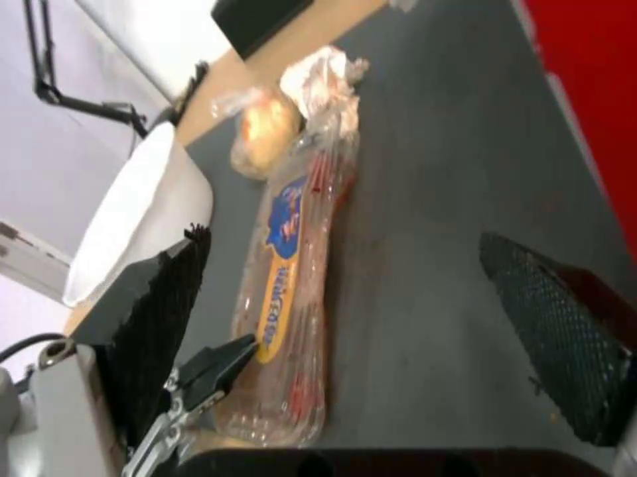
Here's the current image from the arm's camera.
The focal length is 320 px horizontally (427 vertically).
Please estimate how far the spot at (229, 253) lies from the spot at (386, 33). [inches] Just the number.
10.9
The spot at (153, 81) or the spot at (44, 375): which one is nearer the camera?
spot at (44, 375)
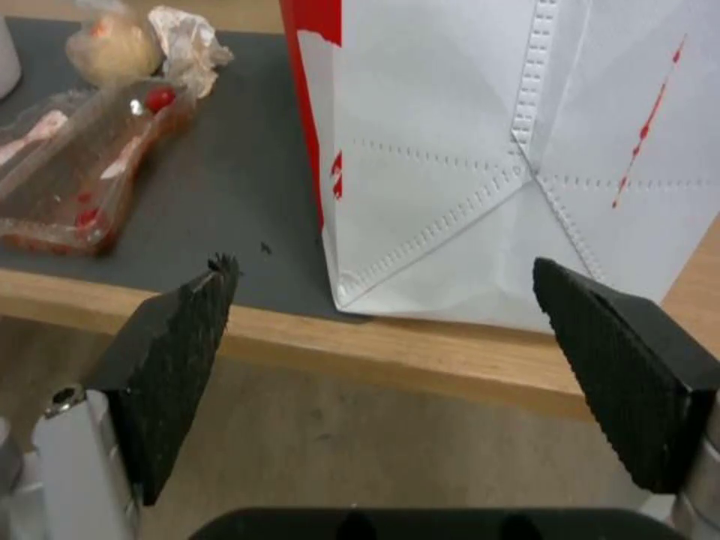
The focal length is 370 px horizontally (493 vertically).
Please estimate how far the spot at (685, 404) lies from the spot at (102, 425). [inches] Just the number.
4.5
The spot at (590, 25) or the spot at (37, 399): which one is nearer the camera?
spot at (590, 25)
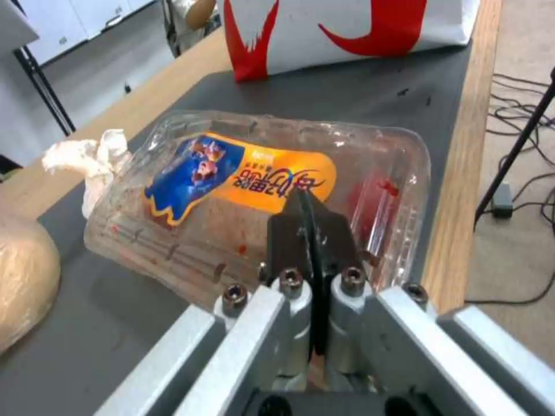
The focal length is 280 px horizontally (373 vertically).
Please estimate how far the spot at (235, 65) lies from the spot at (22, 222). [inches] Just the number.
11.0
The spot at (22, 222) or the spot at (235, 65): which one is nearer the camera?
spot at (22, 222)
